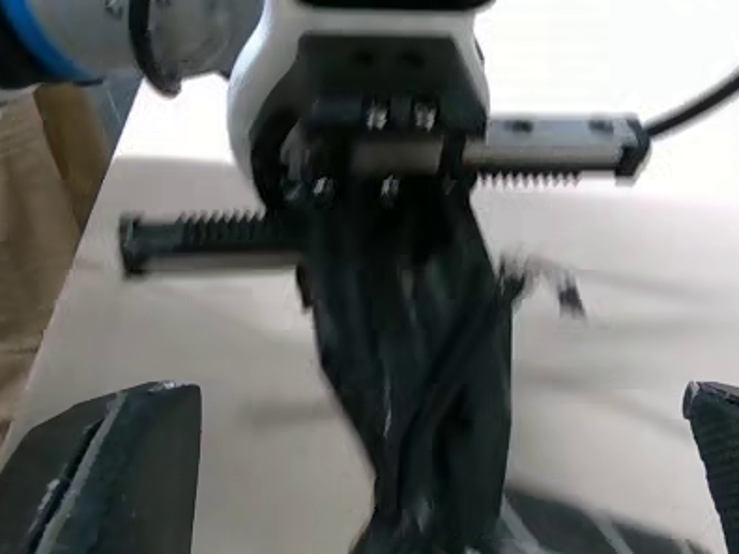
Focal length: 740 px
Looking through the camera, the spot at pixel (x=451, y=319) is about 13.6 cm away.
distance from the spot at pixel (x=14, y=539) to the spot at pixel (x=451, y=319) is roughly 9.0 cm
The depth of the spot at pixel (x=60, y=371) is 25.6 cm.
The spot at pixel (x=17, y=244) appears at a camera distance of 71.5 cm.
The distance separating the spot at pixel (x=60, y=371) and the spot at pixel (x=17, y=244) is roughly 51.9 cm.
